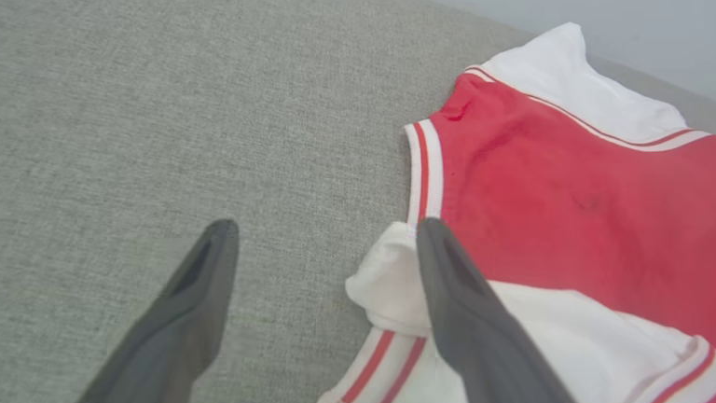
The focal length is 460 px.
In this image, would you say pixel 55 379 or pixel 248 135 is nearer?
pixel 55 379

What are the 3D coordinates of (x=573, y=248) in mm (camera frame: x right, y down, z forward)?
(101, 22, 217)

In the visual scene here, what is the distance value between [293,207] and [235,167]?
31mm

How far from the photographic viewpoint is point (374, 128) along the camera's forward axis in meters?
0.24

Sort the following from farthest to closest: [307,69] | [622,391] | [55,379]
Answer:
[307,69]
[622,391]
[55,379]

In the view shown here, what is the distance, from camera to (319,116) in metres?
0.23

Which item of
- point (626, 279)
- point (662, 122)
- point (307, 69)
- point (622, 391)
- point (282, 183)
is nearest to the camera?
point (622, 391)

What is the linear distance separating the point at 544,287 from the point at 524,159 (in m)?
0.07

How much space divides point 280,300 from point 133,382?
0.10 metres

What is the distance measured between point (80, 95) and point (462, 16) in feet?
0.94

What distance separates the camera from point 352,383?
0.15 meters

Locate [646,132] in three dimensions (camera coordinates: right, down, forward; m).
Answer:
(0.191, -0.046, 0.306)

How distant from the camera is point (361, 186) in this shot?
211 mm

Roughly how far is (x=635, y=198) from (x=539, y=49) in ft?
0.45

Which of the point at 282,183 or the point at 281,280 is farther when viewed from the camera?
the point at 282,183

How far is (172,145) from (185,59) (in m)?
0.06

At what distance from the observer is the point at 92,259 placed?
0.16 metres

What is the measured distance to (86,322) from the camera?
14.5cm

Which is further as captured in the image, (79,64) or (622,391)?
(79,64)

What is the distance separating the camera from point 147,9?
0.813 ft

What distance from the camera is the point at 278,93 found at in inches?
9.18

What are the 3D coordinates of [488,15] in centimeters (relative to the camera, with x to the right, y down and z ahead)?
(15.3, -22.0, 54.0)

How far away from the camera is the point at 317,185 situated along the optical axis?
20.4cm
